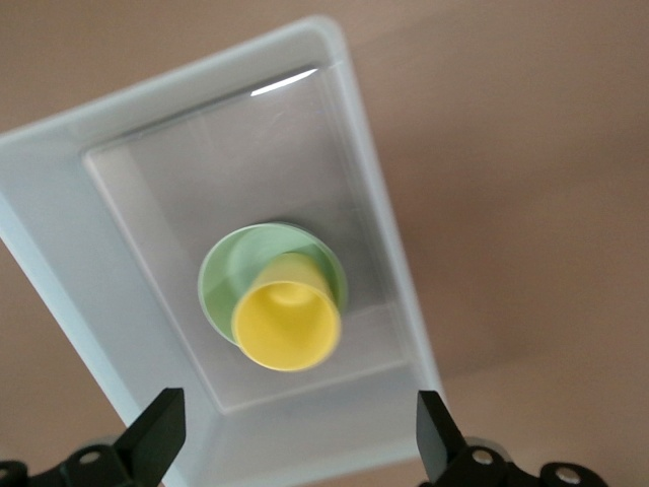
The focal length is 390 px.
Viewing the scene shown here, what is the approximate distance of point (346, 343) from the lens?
39.1cm

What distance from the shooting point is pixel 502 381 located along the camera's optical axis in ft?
1.342

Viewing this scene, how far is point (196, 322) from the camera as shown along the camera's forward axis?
382 millimetres

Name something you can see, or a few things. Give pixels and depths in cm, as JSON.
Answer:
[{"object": "bowl", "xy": [228, 274], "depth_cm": 36.3}, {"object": "cup", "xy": [287, 325], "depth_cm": 32.7}]

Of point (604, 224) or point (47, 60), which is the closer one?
point (47, 60)

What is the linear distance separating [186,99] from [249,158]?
0.068 meters

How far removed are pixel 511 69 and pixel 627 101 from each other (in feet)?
0.327

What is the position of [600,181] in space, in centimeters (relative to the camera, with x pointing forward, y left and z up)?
(33.6, -23.6, 5.8)

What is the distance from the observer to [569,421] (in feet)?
1.402

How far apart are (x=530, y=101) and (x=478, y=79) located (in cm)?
4.8

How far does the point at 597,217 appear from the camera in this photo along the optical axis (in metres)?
0.348

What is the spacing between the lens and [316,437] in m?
0.360

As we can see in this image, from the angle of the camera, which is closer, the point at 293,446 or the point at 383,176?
the point at 383,176

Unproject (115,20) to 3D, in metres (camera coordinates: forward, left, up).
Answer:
(0.295, 0.161, 0.172)

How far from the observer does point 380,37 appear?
299mm

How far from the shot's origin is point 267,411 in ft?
1.337

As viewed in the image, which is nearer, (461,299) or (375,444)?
(375,444)

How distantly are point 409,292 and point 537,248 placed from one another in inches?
6.51
